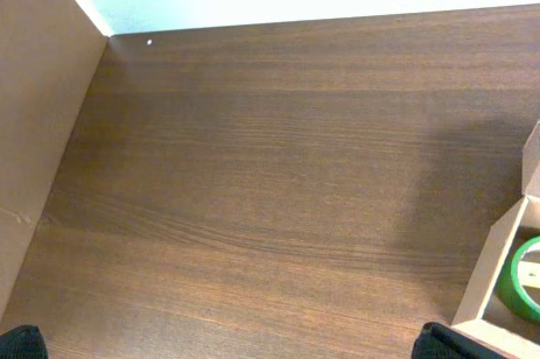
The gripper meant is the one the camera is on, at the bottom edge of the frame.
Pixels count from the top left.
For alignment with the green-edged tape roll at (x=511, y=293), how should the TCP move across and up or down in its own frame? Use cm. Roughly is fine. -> Right by 29 centimeters and down by 18 centimeters
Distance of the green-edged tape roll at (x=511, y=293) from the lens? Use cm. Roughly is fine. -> Around 39 centimeters
